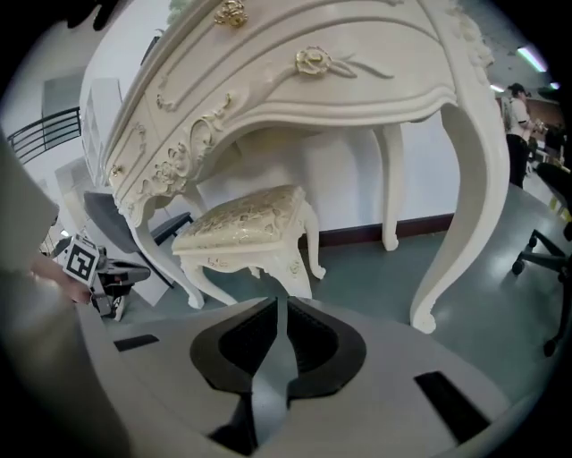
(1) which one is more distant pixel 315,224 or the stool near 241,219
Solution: pixel 315,224
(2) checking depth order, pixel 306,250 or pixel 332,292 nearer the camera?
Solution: pixel 332,292
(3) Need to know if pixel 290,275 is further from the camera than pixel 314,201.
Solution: no
